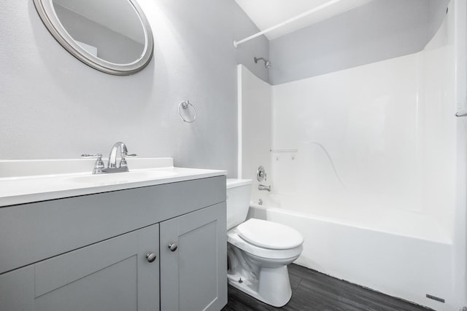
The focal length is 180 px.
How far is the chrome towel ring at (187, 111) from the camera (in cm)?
137.9
